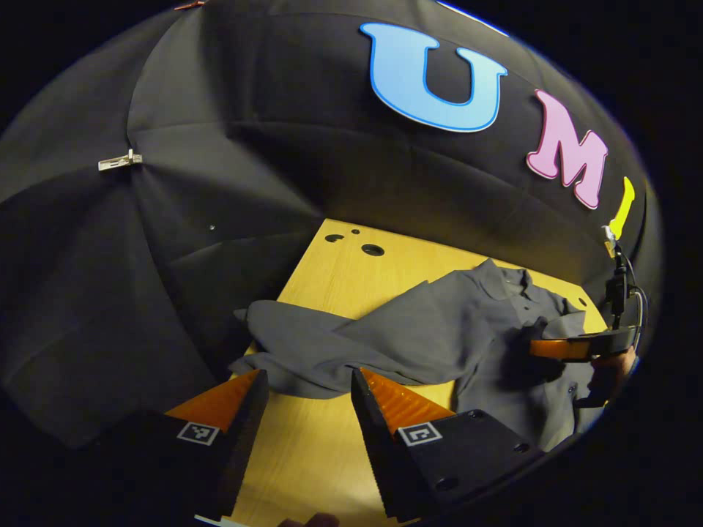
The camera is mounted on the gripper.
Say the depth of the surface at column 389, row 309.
I'd estimate 0.323 meters.
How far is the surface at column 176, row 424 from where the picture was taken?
The camera is 0.051 meters from the surface at column 176, row 424.
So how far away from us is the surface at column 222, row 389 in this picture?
Roughly 0.095 meters from the viewpoint.
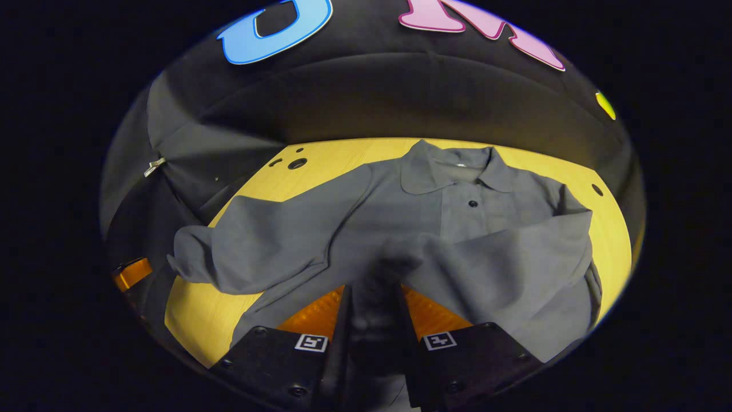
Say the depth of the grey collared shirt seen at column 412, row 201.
I'd estimate 0.263 meters.
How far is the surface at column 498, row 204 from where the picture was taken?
The camera is 0.222 meters from the surface at column 498, row 204.
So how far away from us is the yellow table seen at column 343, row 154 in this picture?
Roughly 0.401 meters from the viewpoint.
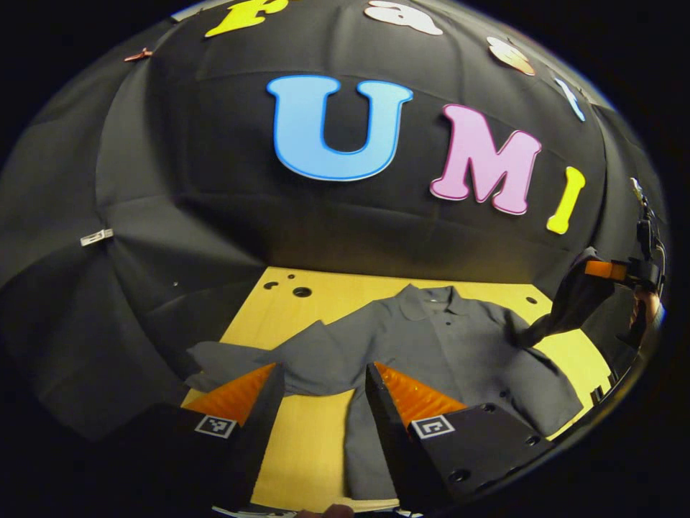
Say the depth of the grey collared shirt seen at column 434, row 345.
I'd estimate 0.472 meters.
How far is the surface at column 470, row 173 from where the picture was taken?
The camera is 0.514 meters from the surface at column 470, row 173.
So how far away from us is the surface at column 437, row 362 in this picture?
Roughly 0.417 meters from the viewpoint.
